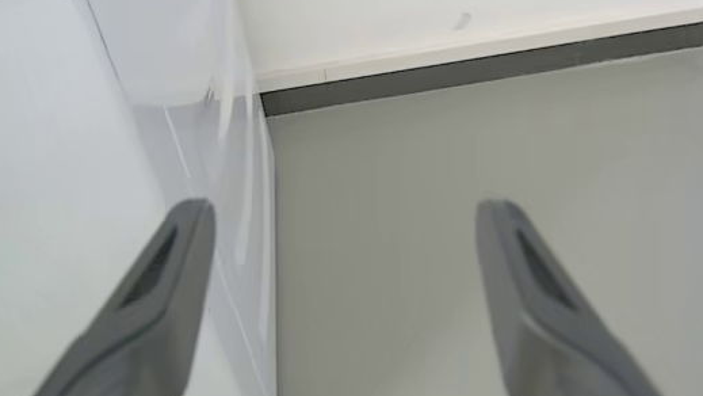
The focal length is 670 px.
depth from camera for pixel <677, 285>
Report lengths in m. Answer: It's about 0.711m away.
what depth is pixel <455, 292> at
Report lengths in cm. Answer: Maybe 74.2cm.
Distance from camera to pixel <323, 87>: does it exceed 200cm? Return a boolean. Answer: false
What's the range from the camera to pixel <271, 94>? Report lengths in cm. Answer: Depth: 103.0cm.
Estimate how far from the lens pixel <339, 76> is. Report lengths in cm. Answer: About 100.1cm.
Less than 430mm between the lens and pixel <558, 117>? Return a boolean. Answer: false
